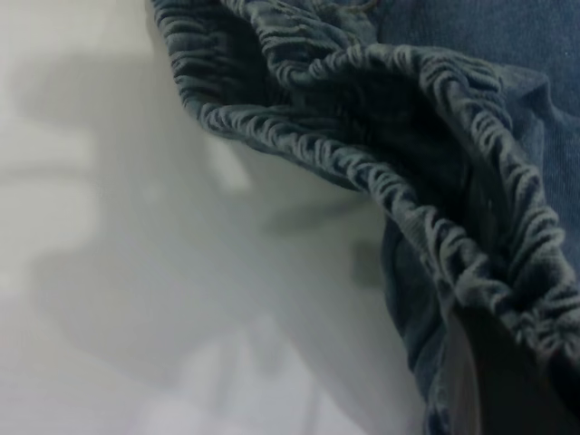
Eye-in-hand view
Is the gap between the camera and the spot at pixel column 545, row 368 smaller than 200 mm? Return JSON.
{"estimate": true}
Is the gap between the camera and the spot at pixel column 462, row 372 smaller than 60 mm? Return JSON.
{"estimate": false}
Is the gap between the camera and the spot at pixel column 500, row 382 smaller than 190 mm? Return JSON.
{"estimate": true}
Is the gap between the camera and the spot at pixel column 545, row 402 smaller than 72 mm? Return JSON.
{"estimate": false}
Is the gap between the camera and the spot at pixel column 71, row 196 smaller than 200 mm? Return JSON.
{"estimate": false}
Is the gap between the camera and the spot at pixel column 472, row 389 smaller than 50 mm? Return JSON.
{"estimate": false}
